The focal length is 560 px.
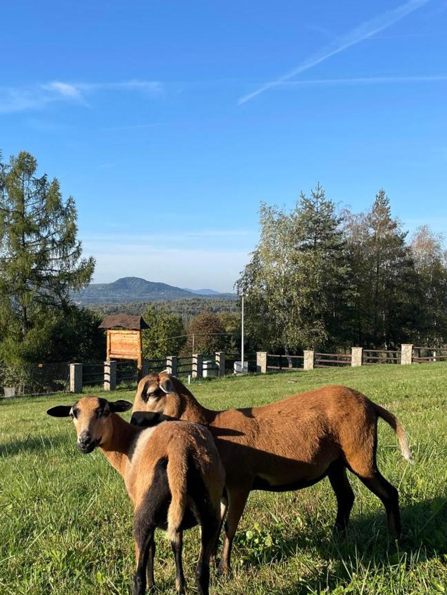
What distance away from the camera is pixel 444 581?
3260mm

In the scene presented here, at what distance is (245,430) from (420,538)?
4.96ft

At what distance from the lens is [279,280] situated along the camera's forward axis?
52604 mm

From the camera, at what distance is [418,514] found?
4.71 meters

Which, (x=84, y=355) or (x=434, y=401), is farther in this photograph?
(x=84, y=355)

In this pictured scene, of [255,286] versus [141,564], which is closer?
[141,564]

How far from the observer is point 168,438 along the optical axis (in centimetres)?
326

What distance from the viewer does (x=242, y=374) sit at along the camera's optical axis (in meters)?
34.3

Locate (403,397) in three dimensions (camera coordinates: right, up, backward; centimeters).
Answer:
(470, -269, -1510)

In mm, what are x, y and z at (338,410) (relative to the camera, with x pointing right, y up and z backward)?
(908, -910, -4493)

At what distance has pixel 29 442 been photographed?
32.3 ft

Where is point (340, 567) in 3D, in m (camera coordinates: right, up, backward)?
(0.80, -1.84, -3.74)

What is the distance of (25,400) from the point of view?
90.0 feet

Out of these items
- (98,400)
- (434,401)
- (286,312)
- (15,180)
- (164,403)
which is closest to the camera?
(98,400)

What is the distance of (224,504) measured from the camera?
14.0ft

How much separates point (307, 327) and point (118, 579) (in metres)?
49.5

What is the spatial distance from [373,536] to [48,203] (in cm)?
4133

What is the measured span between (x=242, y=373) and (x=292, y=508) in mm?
31155

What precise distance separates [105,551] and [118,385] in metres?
24.7

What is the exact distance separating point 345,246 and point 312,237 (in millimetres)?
3654

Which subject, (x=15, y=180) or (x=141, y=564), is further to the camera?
(x=15, y=180)

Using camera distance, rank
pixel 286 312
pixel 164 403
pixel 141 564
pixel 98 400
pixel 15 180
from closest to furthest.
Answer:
pixel 141 564
pixel 98 400
pixel 164 403
pixel 15 180
pixel 286 312

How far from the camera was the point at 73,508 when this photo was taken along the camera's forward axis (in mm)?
4822
